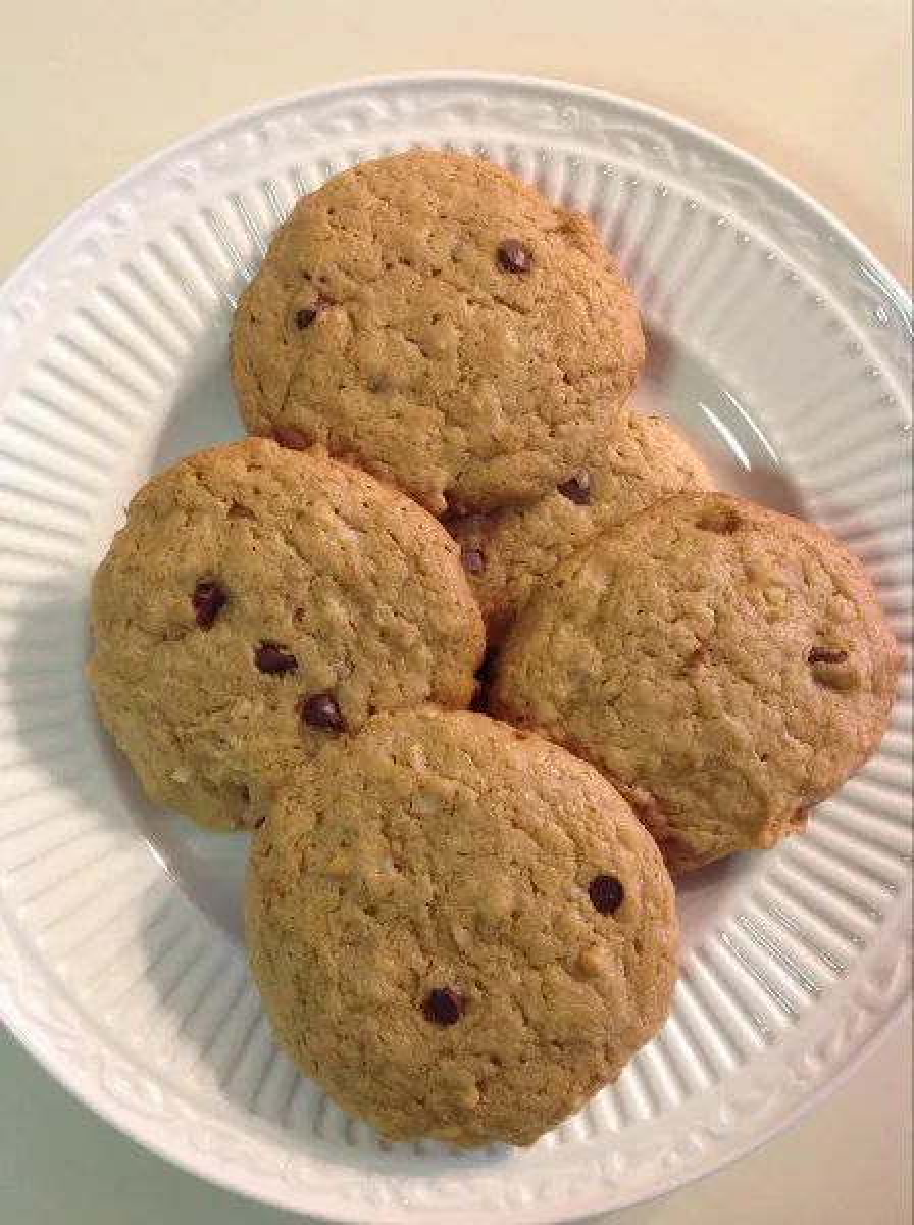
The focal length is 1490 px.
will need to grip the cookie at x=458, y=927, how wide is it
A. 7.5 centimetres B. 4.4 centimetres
A
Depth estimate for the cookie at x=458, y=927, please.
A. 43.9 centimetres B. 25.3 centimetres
B
